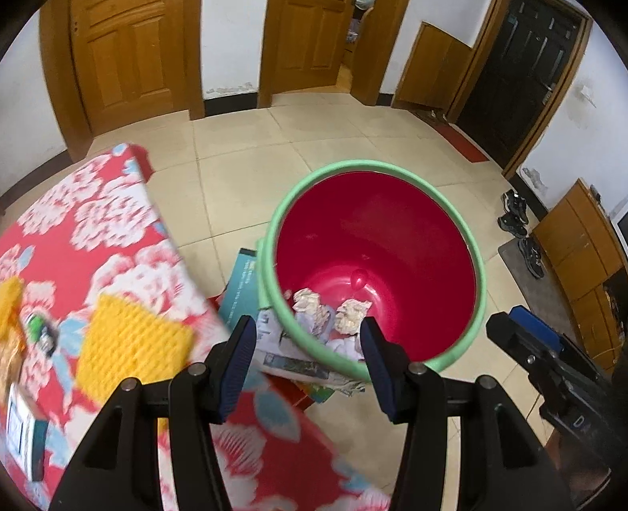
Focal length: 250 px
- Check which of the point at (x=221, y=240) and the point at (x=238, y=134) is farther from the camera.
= point at (x=238, y=134)
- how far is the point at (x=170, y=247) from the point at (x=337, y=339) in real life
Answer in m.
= 0.320
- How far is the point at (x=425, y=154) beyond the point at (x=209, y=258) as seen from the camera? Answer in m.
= 0.647
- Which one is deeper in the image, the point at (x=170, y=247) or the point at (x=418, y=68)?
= point at (x=418, y=68)
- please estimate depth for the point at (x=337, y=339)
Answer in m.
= 0.411
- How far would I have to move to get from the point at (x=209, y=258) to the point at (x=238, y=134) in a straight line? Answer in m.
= 0.806
